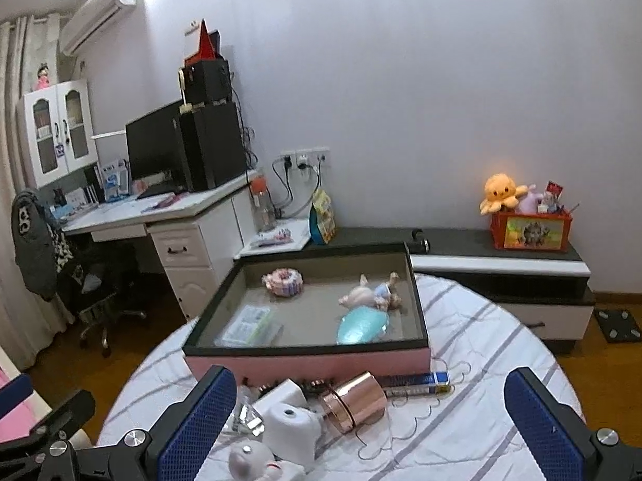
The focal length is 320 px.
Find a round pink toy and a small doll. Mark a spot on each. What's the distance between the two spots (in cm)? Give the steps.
Round pink toy: pixel (283, 282), depth ≈ 48.6 cm
Small doll: pixel (371, 293), depth ≈ 42.0 cm
Gap in the image plane ≈ 13.7 cm
Depth gap = 48.6 − 42.0 = 6.6 cm
Distance = √(gap in the image plane² + depth gap²) = √(13.7² + 6.6²) = 15.2 cm
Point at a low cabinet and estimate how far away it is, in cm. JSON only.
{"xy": [498, 261], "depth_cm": 115.6}
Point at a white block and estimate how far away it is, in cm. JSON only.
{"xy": [291, 428], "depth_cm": 24.6}
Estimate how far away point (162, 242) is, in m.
1.142
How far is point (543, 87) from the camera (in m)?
1.034
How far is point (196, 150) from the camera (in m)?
1.130
